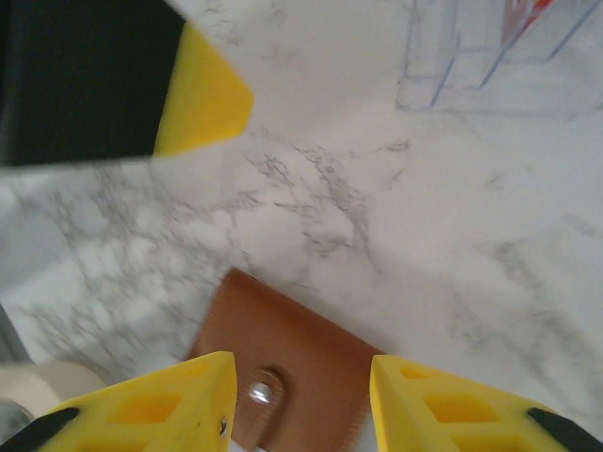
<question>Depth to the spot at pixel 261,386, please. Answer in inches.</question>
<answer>7.6 inches.</answer>
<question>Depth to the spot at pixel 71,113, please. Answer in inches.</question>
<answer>3.3 inches.</answer>
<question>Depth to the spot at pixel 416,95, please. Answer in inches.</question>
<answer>9.2 inches.</answer>
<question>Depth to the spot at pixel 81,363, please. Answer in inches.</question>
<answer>9.7 inches.</answer>
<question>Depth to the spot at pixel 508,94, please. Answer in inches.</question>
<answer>8.6 inches.</answer>
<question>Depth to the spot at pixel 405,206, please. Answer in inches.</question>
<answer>8.5 inches.</answer>
